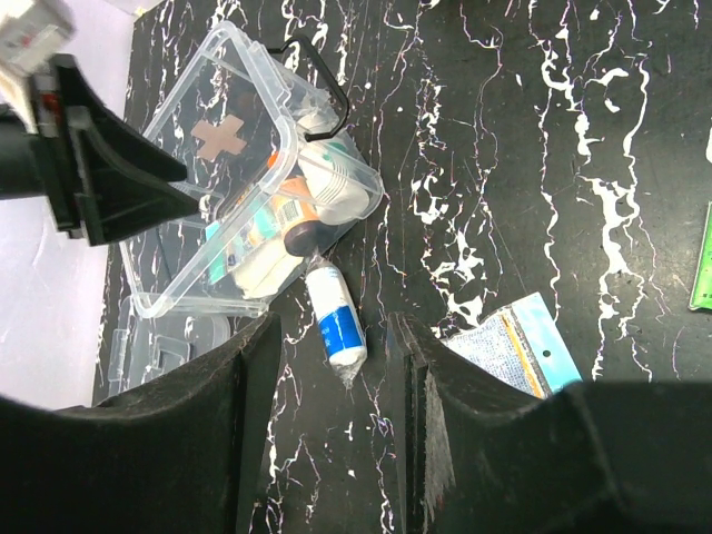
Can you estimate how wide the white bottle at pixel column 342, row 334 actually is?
3.1 cm

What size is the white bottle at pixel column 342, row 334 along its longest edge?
10.8 cm

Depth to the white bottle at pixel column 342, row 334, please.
35.5 cm

